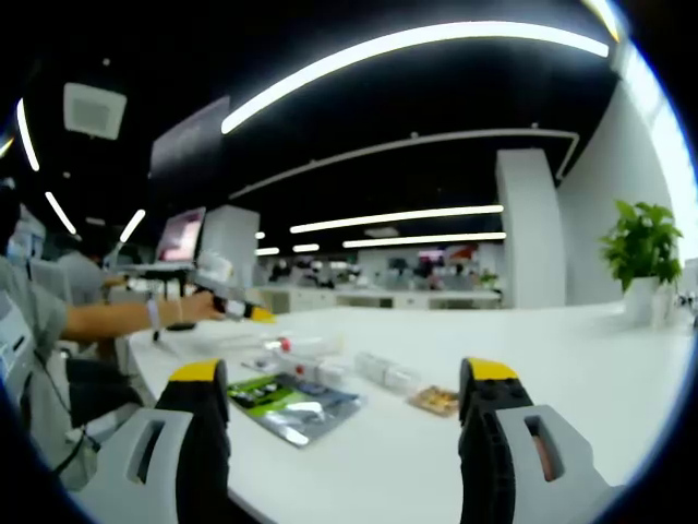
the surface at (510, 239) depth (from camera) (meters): 2.31
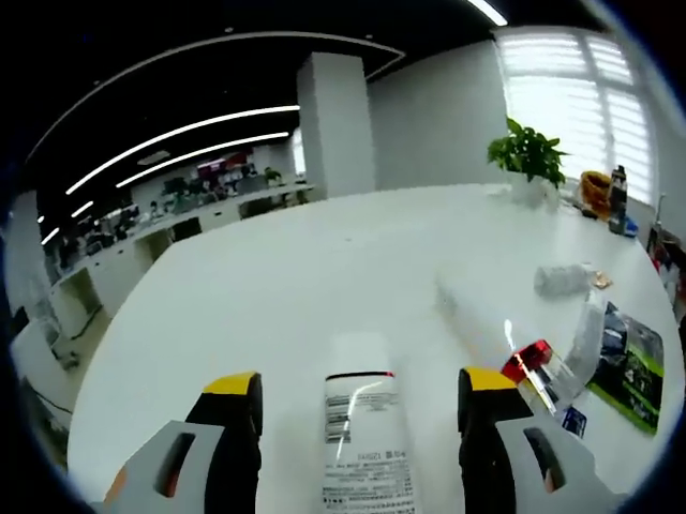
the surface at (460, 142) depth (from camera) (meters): 2.19
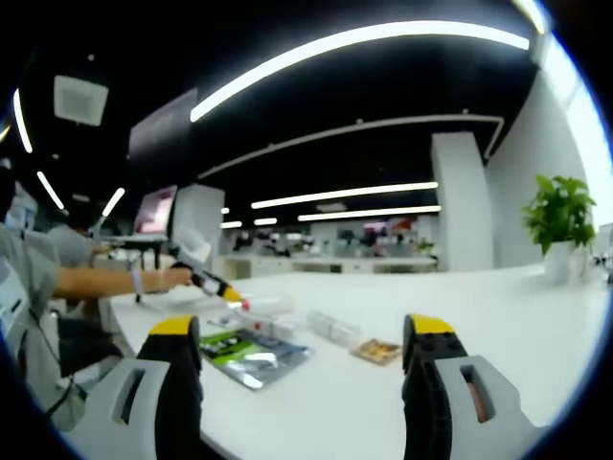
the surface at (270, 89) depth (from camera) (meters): 2.18
